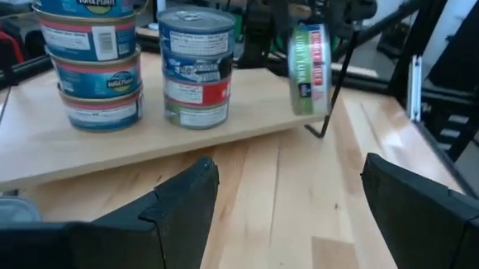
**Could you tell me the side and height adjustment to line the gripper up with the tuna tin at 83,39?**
Left by 171 mm; up by 45 mm.

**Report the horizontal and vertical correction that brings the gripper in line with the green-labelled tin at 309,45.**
Right by 26 mm; up by 40 mm.

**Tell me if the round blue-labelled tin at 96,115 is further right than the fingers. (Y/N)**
N.

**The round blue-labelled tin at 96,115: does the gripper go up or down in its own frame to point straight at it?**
Down.

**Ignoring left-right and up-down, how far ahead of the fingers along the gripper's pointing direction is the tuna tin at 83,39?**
Approximately 148 mm.

